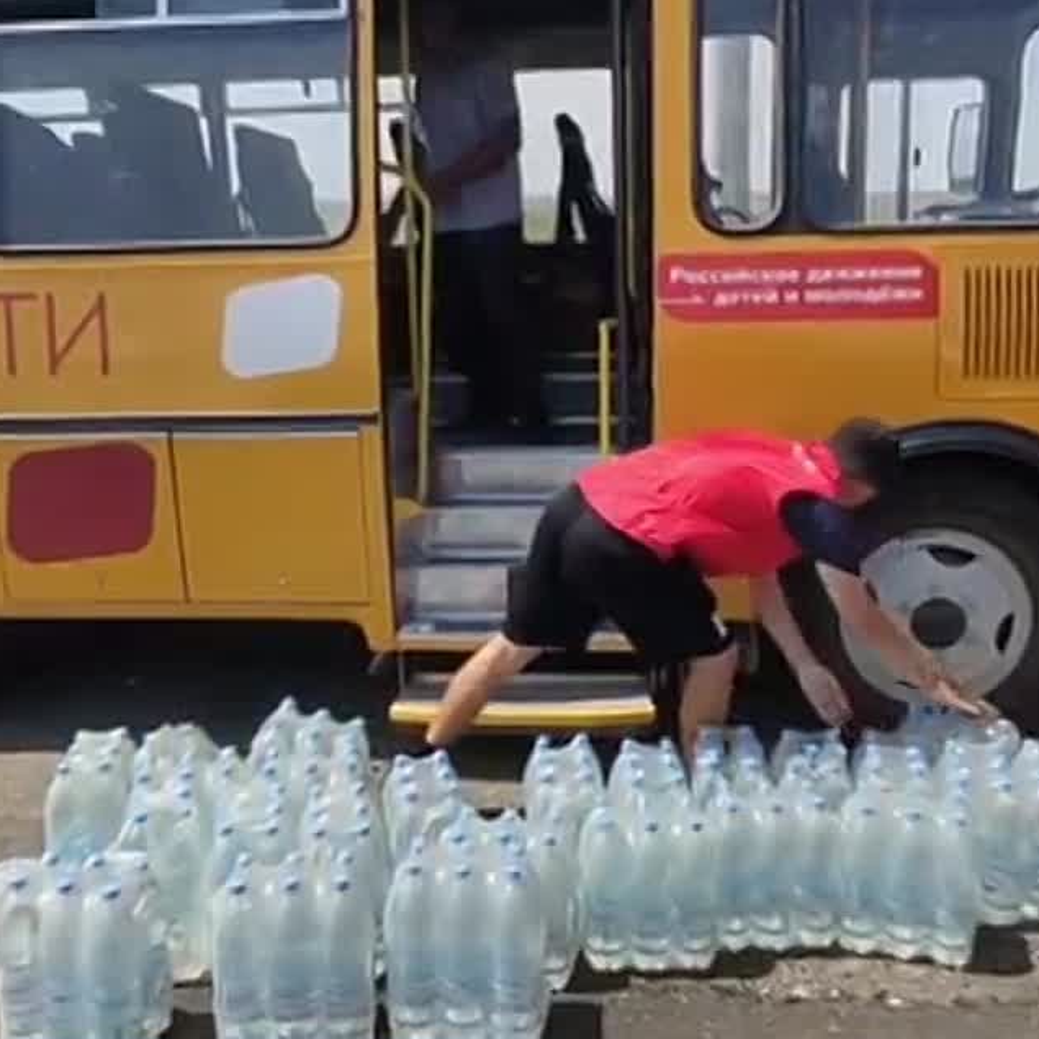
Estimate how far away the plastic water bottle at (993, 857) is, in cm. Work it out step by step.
Edge pixels: (991, 769), (1002, 925)
Actual span ≈ 38.8 cm
Apparent span = √((1002 − 991)² + (925 − 769)²) = 156 px
Focal length ≈ 1740 px
Distance from the camera = focal length × actual span / apparent span = 1740 × 38.8 / 156 = 432.8 cm
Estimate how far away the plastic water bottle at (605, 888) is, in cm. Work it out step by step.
Edge pixels: (606, 804), (610, 972)
Actual span ≈ 39.9 cm
Apparent span = √((610 − 606)² + (972 − 804)²) = 168 px
Distance from the camera = focal length × actual span / apparent span = 1740 × 39.9 / 168 = 413.2 cm
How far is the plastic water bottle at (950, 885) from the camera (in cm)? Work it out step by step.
Edge pixels: (947, 804), (954, 967)
Actual span ≈ 38.8 cm
Apparent span = √((954 − 947)² + (967 − 804)²) = 163 px
Distance from the camera = focal length × actual span / apparent span = 1740 × 38.8 / 163 = 414.2 cm
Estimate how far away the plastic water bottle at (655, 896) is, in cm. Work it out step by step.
Edge pixels: (656, 820), (659, 971)
Actual span ≈ 35.9 cm
Apparent span = √((659 − 656)² + (971 − 820)²) = 151 px
Distance from the camera = focal length × actual span / apparent span = 1740 × 35.9 / 151 = 413.7 cm
